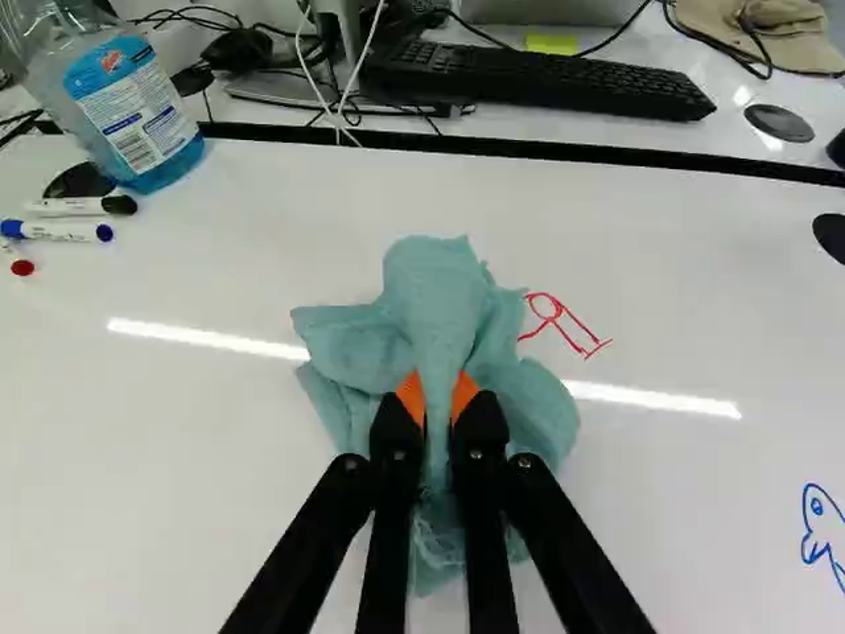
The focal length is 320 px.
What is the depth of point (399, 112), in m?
0.40
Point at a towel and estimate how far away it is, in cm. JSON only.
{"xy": [441, 320], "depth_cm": 17.5}
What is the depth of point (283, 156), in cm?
36.4
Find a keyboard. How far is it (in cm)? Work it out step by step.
Position in the image: (417, 66)
Opposite edges: (365, 62), (712, 101)
Apparent span = sqrt((712 - 365)^2 + (101 - 62)^2) = 349 px
Physical span: about 43.4 cm
Distance from the camera = focal length * physical span / apparent span = 320 * 43.4 / 349 = 39.8 cm
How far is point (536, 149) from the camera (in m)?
0.37
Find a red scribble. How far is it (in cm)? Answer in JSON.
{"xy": [561, 309], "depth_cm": 26.1}
